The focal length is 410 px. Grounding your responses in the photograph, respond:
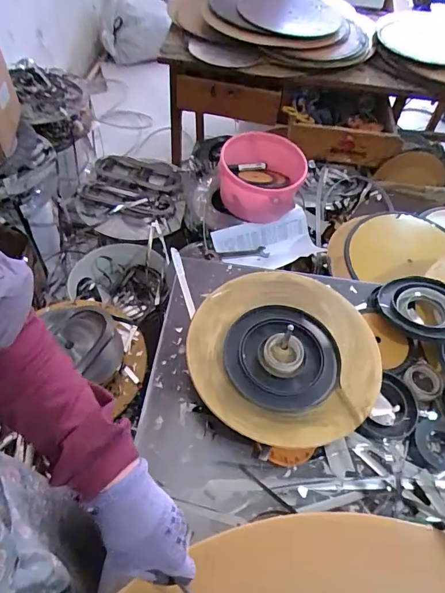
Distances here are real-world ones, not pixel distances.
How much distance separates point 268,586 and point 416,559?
0.550ft

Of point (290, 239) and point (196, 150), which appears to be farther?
point (196, 150)

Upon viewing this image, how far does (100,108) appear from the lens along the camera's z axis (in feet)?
6.941

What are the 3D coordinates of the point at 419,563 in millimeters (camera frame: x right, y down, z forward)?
(217, 294, 451)

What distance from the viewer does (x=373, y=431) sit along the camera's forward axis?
0.597 m

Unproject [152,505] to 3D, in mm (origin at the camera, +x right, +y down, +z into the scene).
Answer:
(-64, 189, 370)

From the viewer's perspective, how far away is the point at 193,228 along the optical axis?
3.922ft

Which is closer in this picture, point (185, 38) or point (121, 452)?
point (121, 452)

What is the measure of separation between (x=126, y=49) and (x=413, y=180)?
1.646m

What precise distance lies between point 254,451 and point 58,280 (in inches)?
49.36

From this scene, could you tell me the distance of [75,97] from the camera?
1453 millimetres

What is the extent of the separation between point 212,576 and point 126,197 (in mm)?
1095

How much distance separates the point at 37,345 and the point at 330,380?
15.52 inches

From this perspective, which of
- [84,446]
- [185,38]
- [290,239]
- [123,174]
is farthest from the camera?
[123,174]

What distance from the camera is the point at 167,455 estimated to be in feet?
1.861

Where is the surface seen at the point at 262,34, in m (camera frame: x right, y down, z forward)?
(0.104, -0.681, 1.062)

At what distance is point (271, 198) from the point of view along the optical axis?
39.57 inches

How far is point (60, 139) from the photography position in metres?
1.485

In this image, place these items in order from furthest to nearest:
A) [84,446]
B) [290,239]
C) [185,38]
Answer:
[185,38] → [290,239] → [84,446]

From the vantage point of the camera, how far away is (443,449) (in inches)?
23.46

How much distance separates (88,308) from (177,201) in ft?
1.708

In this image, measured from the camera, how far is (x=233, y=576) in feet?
1.423

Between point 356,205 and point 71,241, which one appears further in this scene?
point 71,241
